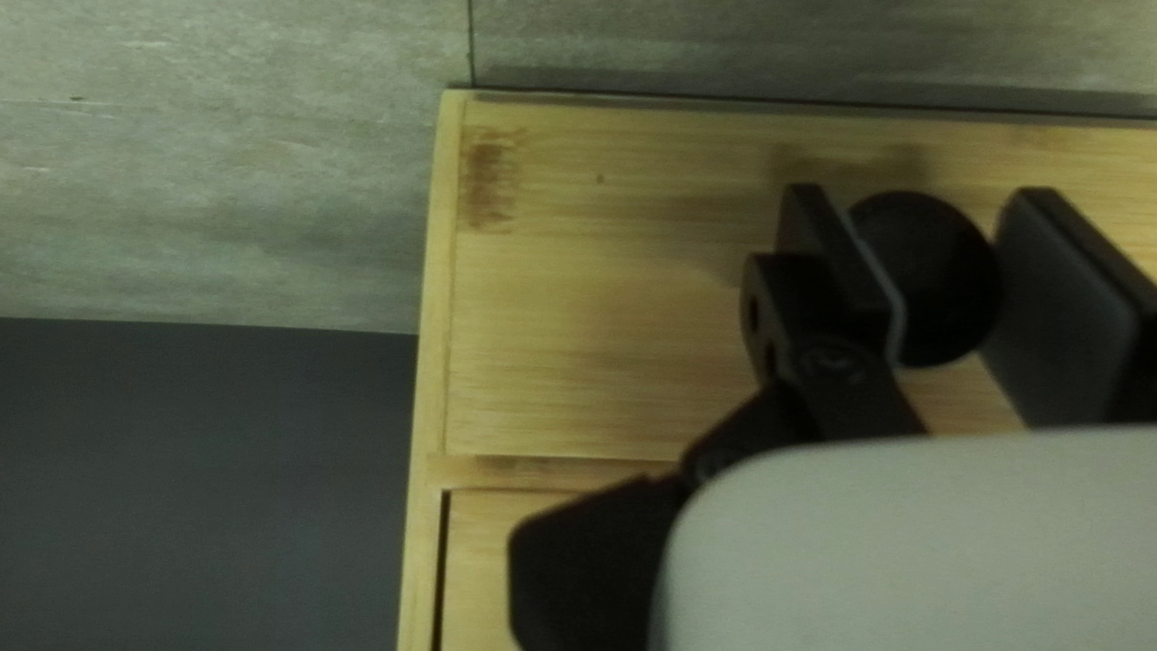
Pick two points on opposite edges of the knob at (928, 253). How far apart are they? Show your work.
Real span ~ 2.9 cm
Edges: (907, 191), (962, 355)
Span in the image = sqrt((962 - 907)**2 + (355 - 191)**2) = 173 px
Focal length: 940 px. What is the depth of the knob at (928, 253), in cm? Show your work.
Depth = focal length * real span / span in the image = 940 * 2.9 / 173 = 15.8 cm
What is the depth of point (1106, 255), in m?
0.13
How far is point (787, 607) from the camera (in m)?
0.07
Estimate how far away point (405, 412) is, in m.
0.54
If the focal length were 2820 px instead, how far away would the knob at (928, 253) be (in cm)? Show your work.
Depth = focal length * real span / span in the image = 2820 * 2.9 / 173 = 47.3 cm
